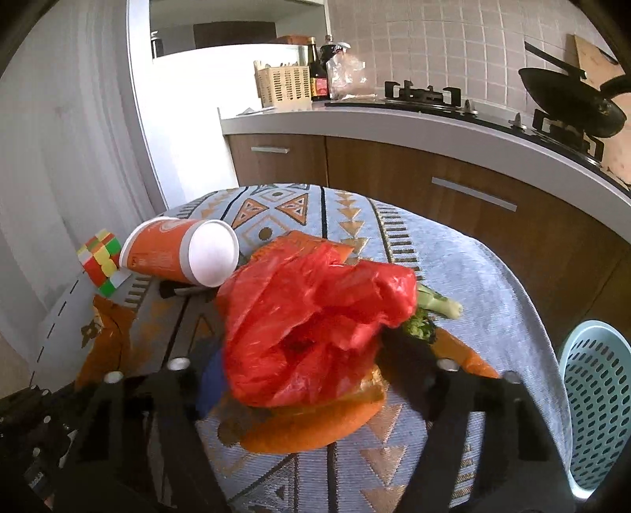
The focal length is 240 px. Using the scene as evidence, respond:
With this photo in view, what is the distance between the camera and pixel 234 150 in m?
0.67

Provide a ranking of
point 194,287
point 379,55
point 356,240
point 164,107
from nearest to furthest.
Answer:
point 194,287 < point 356,240 < point 164,107 < point 379,55

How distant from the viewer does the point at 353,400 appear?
0.359 feet

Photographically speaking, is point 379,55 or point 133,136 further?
point 379,55

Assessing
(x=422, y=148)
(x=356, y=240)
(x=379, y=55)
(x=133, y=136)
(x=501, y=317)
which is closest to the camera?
(x=501, y=317)

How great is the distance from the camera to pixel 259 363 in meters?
0.08

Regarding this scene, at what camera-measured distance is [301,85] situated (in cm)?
67.8

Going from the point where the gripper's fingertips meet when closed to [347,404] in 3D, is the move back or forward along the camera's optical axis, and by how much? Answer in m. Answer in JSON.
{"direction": "back", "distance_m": 0.021}

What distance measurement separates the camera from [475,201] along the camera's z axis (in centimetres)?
30.5

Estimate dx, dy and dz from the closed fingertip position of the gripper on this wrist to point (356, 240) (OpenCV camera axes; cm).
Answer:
(4.0, -5.3, 11.1)

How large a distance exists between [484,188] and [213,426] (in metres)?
0.41

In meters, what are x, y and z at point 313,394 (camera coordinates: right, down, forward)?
(-0.001, 0.054, 0.085)

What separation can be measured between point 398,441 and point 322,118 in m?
0.47

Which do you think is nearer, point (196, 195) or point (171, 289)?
point (171, 289)

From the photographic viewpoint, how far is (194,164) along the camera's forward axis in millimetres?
618

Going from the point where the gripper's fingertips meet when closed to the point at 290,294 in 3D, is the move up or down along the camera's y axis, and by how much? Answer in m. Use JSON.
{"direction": "up", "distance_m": 0.023}

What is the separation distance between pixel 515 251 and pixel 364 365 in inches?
14.31

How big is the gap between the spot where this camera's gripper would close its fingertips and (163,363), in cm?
13.4

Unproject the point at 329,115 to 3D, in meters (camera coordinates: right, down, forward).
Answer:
(0.026, -0.257, 0.390)

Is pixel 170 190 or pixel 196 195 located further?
pixel 196 195

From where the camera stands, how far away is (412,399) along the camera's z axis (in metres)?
0.07

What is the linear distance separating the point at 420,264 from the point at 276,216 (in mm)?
170

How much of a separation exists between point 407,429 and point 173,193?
0.74 m

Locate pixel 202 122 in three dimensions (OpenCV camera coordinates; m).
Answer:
(-0.329, -0.395, 0.577)

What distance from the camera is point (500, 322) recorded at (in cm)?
15.4

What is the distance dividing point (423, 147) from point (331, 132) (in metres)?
0.18

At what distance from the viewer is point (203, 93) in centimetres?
53.4
